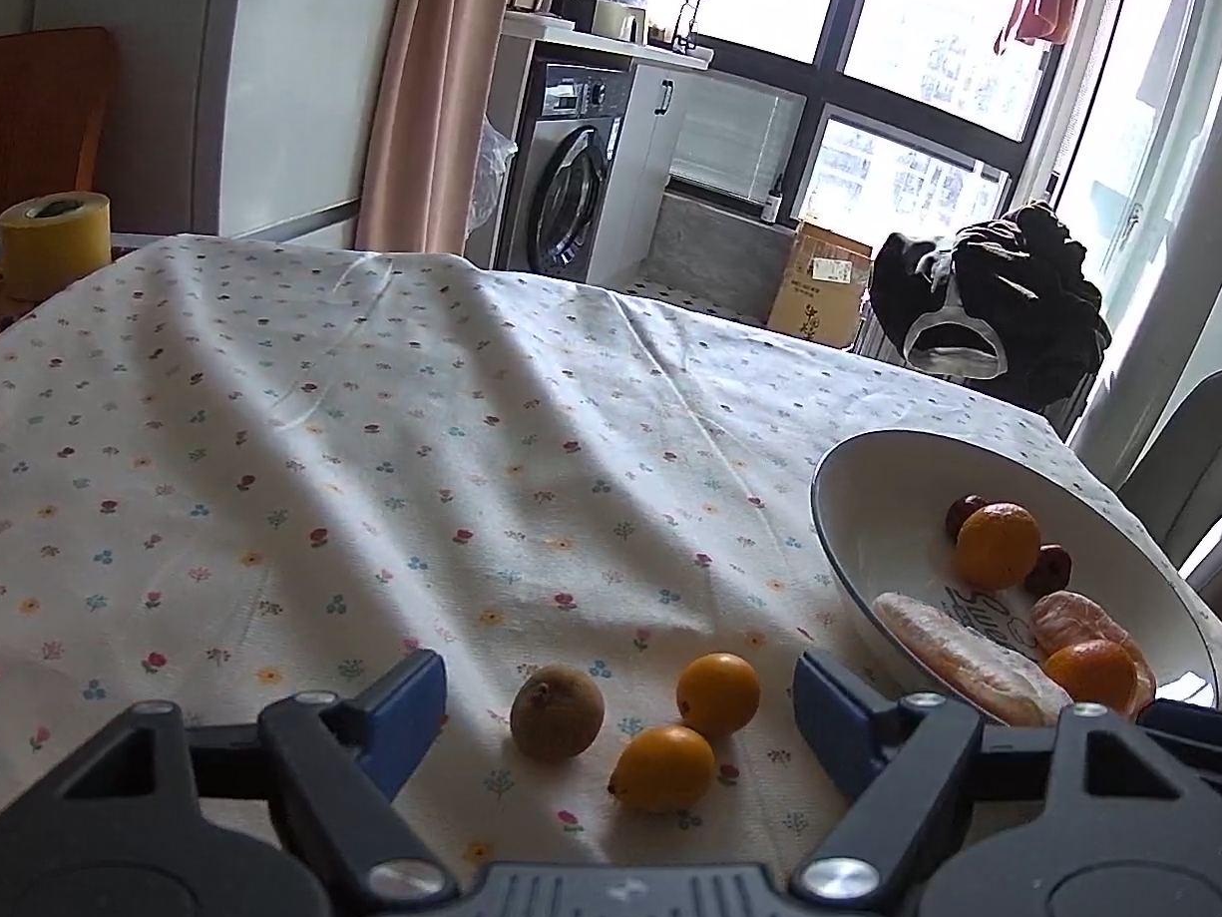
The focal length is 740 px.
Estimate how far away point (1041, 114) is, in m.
2.090
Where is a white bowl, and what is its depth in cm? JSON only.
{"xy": [883, 489], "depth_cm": 32.3}
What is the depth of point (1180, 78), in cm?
104.4
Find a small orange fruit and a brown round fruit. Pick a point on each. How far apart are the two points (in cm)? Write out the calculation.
Small orange fruit: at (717, 687), depth ≈ 21.1 cm
Brown round fruit: at (557, 714), depth ≈ 18.9 cm
Difference across the image ≈ 4.5 cm
Depth difference = 21.1 - 18.9 = 2.2 cm
Total distance = sqrt(difference across the image^2 + depth difference^2) = sqrt(4.5^2 + 2.2^2) = 5.0 cm
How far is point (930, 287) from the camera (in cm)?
114.7
